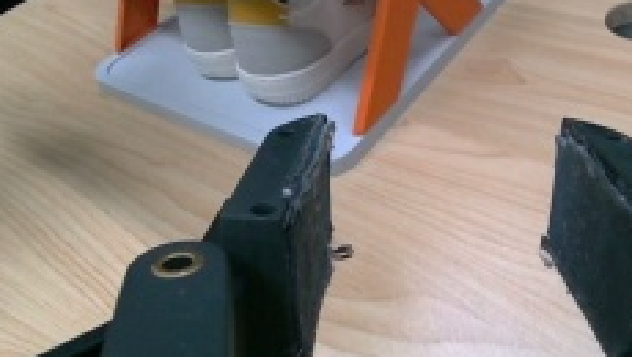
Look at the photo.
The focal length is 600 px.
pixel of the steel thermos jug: not found
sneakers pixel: 281,9
